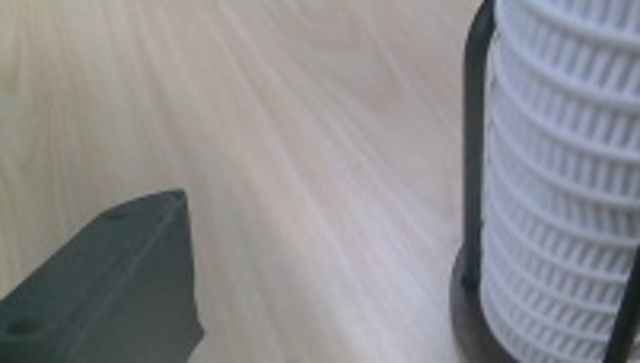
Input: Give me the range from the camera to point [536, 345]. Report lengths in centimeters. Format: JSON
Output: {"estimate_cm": 22.1}
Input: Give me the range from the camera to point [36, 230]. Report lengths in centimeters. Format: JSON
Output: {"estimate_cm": 33.3}
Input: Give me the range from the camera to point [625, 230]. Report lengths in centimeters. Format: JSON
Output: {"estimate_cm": 16.8}
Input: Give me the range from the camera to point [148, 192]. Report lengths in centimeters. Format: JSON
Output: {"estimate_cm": 34.1}
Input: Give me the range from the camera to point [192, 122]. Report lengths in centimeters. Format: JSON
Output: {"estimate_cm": 37.3}
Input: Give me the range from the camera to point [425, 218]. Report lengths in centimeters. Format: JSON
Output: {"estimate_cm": 30.2}
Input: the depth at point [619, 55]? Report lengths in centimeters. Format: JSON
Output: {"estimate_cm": 14.0}
